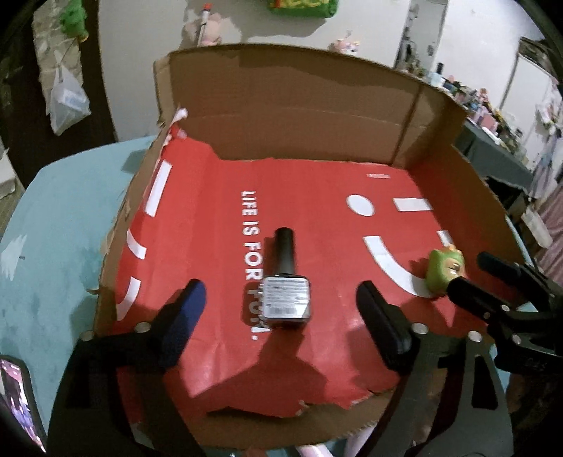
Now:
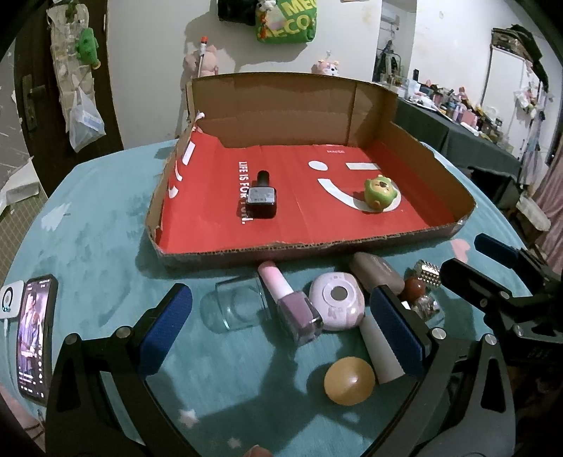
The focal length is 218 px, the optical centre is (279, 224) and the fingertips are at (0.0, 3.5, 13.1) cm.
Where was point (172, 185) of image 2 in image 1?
[127, 273]
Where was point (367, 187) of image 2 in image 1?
[436, 267]
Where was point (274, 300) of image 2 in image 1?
out of view
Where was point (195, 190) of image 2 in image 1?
[169, 268]
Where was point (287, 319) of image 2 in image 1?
out of view
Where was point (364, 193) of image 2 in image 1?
[426, 267]
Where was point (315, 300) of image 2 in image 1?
out of view
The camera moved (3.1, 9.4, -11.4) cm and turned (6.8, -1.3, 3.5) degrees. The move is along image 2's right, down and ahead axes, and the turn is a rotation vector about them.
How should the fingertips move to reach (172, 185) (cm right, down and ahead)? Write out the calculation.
In image 1: (127, 273)
Lens distortion: too large to triangulate
Estimated depth ≈ 21.6 cm
Right of the camera ≈ -11.8 cm
Down from the camera ≈ -4.3 cm
Offset = (right, down, depth) − fingertips = (-11.8, -4.3, 21.6) − (0.0, 3.5, 13.1) = (-11.8, -7.8, 8.5) cm
Would the fingertips close on that exact spot? no
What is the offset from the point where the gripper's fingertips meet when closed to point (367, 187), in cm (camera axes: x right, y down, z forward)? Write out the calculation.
In image 1: (436, 267)
Lens distortion: too large to triangulate
Estimated depth ≈ 25.8 cm
Right of the camera ≈ 11.2 cm
Down from the camera ≈ -4.7 cm
Offset = (right, down, depth) − fingertips = (11.2, -4.7, 25.8) − (0.0, 3.5, 13.1) = (11.2, -8.2, 12.7) cm
Would the fingertips close on that exact spot? no
